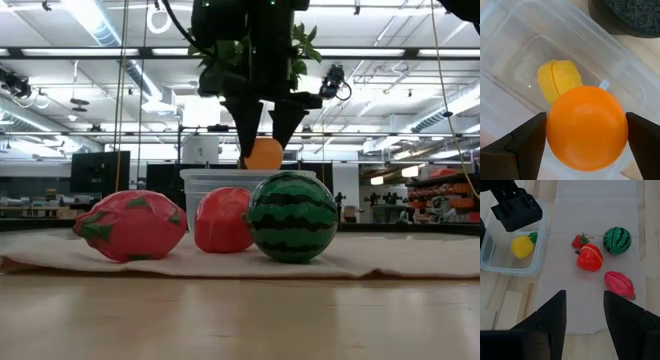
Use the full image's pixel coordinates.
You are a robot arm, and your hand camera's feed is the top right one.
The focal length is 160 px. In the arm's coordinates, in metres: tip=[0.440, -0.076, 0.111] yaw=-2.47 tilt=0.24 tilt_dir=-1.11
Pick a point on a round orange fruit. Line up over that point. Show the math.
Round orange fruit: at (586, 127)
Going straight down, the gripper lands at: (589, 118)
Offset right in the image: about -0.005 m
Offset up in the image: about 0.002 m
Image right, in the arm's axes = (cos(yaw), sin(yaw)) = (cos(-2.47), sin(-2.47)) = (-0.783, -0.622)
Image up, in the arm's axes = (-sin(yaw), cos(yaw)) = (0.622, -0.783)
Move = offset right * image right + offset up * image up = -0.005 * (-0.783, -0.622) + 0.002 * (0.622, -0.783) = (0.005, 0.002) m
Goal = tip + move = (0.440, -0.076) + (0.005, 0.002) = (0.445, -0.074) m
Length of the move = sqrt(0.005^2 + 0.002^2) = 0.005 m
Lined up before the move (within 0.02 m)? 0.005 < 0.02, so yes
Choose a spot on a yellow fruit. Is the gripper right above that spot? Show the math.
Yellow fruit: at (559, 79)
Going straight down, the gripper lands at: (589, 118)
Offset right in the image: about -0.023 m
Offset up in the image: about 0.023 m
Image right, in the arm's axes = (cos(yaw), sin(yaw)) = (cos(-2.47), sin(-2.47)) = (-0.783, -0.622)
Image up, in the arm's axes = (-sin(yaw), cos(yaw)) = (0.622, -0.783)
Move = offset right * image right + offset up * image up = -0.023 * (-0.783, -0.622) + 0.023 * (0.622, -0.783) = (0.032, -0.004) m
Goal = tip + move = (0.440, -0.076) + (0.032, -0.004) = (0.472, -0.080) m
Length of the move = sqrt(0.032^2 + (-0.004)^2) = 0.032 m
Lined up (within 0.02 m)? 0.032 >= 0.02, so no
